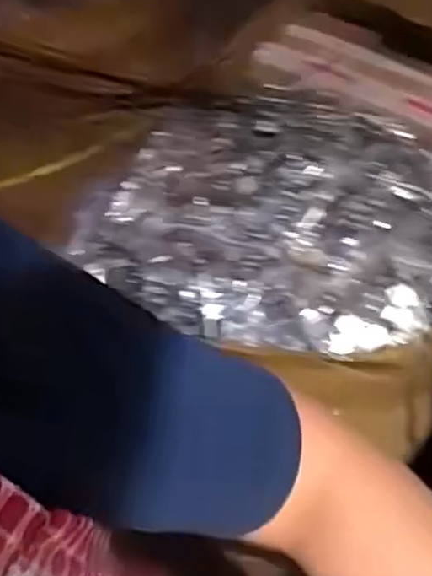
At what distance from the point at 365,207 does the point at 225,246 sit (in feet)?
0.480

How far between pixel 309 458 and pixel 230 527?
4.9 cm

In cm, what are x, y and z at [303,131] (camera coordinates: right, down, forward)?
(9.4, -16.8, 67.3)

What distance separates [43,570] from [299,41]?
89.8cm

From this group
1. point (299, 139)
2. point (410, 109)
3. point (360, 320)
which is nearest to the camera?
point (360, 320)

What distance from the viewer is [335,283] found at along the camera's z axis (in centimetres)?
60.3

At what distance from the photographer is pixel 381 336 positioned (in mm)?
598

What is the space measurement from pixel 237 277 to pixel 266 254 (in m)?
0.038

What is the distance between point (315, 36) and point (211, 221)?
0.457 metres

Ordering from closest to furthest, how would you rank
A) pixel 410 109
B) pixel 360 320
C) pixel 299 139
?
pixel 360 320 < pixel 299 139 < pixel 410 109

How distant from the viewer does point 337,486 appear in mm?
314

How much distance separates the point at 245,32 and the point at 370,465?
983 mm

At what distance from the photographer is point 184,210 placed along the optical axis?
0.660m

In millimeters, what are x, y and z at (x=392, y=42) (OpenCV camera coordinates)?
(282, -394, 977)

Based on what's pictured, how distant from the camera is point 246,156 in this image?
668 mm

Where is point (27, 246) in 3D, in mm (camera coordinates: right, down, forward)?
(-73, -17, 258)

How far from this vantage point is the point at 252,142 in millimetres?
690

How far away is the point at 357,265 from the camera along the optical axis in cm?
59.8

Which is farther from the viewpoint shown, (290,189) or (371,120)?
(371,120)

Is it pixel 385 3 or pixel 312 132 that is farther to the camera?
pixel 385 3

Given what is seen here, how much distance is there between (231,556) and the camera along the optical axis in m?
0.931

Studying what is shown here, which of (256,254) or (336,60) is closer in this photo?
(256,254)

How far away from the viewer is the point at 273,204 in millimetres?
646
